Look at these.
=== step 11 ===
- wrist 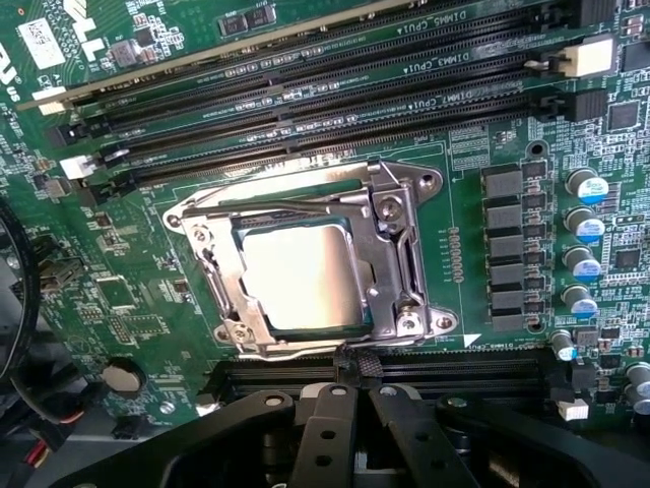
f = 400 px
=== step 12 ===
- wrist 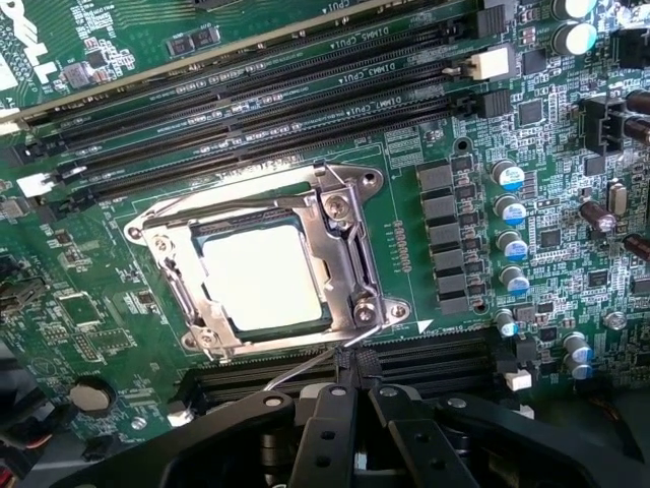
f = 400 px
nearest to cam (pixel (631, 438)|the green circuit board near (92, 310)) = pixel (631, 438)
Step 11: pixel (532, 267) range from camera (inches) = 5.3
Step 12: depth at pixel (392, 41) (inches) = 4.6
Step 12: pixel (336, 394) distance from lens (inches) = 4.2
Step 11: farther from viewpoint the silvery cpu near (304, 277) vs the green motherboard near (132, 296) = green motherboard
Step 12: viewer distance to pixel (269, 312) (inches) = 6.3
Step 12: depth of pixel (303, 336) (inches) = 6.7
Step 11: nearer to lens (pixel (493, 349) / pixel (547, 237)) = pixel (547, 237)
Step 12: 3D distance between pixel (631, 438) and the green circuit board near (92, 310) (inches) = 9.0
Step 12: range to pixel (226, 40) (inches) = 4.9
